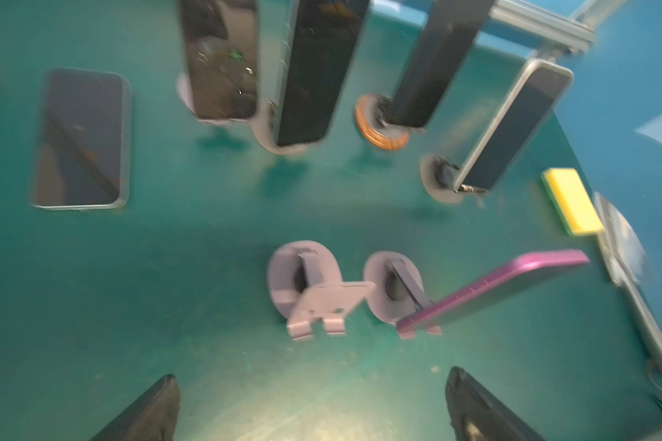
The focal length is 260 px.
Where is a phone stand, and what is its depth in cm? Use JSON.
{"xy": [309, 292], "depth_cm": 21.3}
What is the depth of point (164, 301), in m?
0.239
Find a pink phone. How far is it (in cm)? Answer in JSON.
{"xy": [532, 268], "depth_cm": 16.4}
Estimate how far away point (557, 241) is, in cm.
44.8
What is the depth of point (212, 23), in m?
0.238
